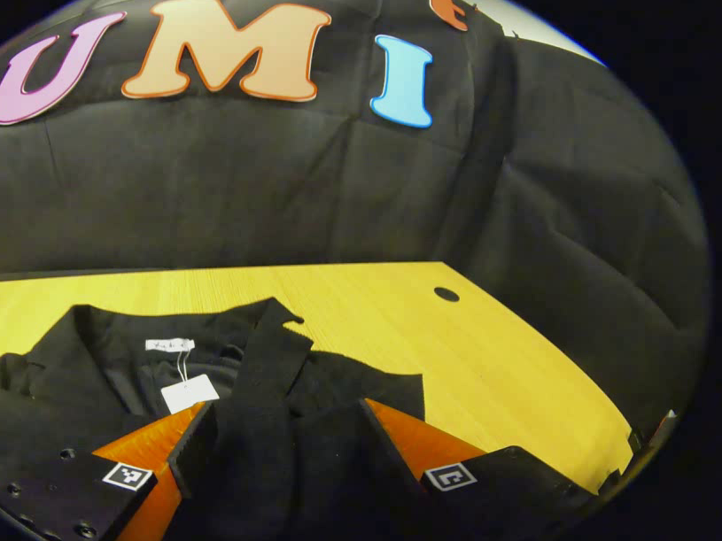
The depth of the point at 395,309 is 43cm.
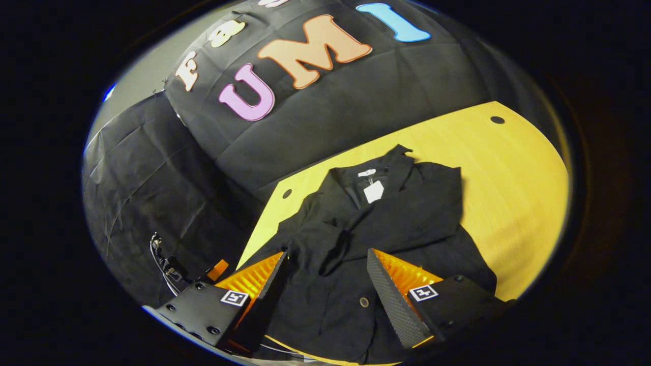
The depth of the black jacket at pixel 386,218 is 29cm.
